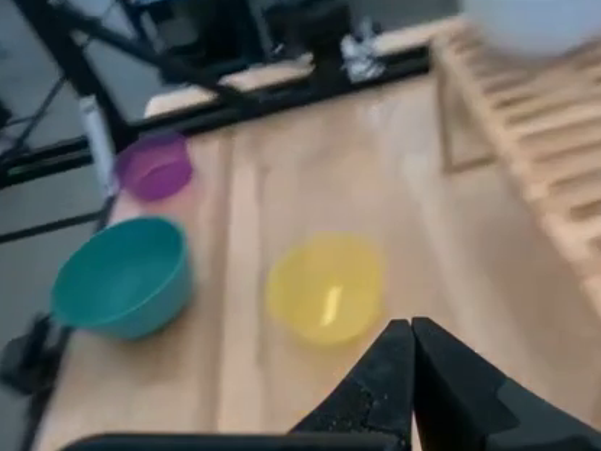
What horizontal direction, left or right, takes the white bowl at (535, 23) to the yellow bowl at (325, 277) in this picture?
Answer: left
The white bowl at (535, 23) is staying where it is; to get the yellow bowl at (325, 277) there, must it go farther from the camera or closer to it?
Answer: closer
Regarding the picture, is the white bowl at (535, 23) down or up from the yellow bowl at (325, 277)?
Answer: up
